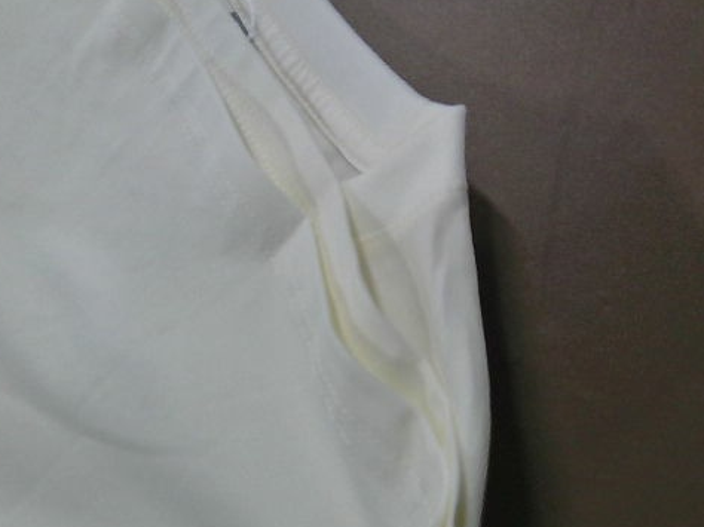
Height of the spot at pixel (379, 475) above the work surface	1.6cm.
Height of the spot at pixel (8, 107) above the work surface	0.0cm.
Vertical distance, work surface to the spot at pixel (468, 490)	2.8cm.
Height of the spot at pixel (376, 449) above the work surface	1.6cm.
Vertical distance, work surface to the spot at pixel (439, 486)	2.2cm.
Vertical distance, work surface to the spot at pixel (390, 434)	1.7cm.
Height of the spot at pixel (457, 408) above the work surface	2.3cm.
